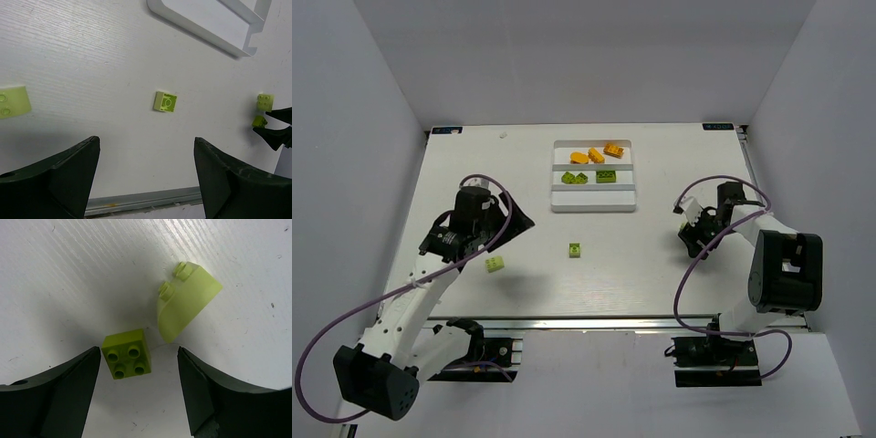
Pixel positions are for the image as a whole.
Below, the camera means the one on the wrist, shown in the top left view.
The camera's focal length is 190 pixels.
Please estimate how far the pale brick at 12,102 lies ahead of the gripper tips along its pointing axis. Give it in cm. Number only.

7.2

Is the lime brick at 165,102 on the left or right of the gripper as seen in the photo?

right

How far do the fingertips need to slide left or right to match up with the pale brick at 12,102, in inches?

left 6.2

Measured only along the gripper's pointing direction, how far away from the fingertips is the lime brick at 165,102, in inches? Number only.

6.2

